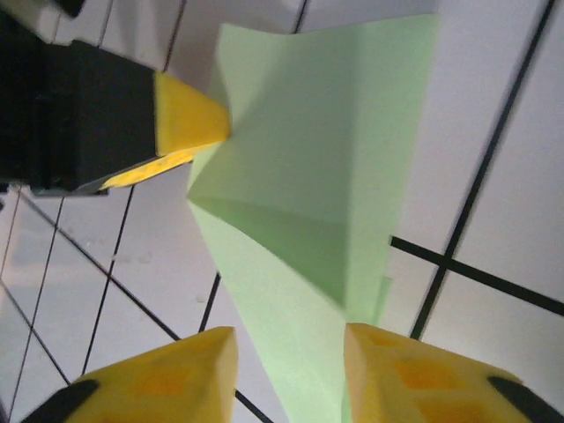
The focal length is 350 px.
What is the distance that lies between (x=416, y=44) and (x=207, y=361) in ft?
0.439

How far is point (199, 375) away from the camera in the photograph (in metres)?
0.066

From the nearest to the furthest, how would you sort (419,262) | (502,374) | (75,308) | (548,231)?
(502,374)
(548,231)
(419,262)
(75,308)

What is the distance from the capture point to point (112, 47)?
0.272 m

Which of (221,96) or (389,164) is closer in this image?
(389,164)

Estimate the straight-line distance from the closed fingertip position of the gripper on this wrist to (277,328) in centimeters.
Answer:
7.2

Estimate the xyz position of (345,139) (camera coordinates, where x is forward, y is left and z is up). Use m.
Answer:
(0.149, -0.027, 0.032)

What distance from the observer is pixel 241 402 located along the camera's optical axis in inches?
6.74

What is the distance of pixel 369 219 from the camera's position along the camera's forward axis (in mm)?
140

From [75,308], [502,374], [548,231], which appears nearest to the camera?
[502,374]

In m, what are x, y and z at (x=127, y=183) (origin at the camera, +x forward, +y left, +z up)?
(0.168, 0.075, 0.015)

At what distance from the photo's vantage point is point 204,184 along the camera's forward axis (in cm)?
19.8

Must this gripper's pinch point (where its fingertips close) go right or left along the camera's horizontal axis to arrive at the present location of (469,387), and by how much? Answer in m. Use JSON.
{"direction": "right", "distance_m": 0.031}

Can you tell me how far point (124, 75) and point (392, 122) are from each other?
108 millimetres

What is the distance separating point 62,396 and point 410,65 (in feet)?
0.482

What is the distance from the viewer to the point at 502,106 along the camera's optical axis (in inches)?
4.57

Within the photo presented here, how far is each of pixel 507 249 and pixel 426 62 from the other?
7.5 cm

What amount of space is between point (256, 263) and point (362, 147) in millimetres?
75

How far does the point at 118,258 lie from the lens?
245 mm

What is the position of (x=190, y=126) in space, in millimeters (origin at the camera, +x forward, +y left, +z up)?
(153, 40, 39)

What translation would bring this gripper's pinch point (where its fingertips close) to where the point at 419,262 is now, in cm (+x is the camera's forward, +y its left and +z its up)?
(3.5, -4.9, 1.7)

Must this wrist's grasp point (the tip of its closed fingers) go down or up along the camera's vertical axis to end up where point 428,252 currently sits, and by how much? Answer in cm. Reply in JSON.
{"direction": "up", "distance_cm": 2.1}

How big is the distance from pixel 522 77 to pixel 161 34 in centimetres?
21.4

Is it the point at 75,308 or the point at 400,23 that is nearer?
the point at 400,23

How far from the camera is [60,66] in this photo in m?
0.137

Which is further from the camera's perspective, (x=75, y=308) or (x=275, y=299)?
(x=75, y=308)

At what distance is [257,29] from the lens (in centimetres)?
18.3
